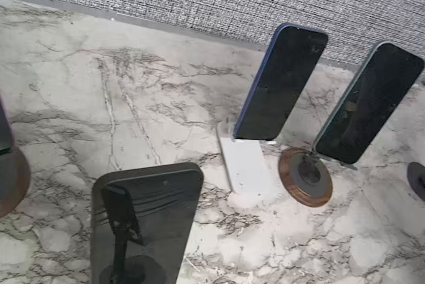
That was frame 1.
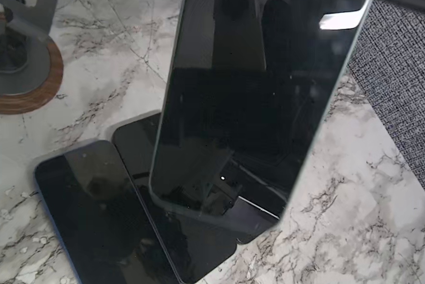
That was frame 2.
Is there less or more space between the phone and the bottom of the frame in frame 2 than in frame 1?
less
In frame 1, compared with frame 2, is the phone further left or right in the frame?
right
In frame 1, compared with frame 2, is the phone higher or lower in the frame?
higher
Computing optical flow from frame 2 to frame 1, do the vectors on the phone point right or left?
right
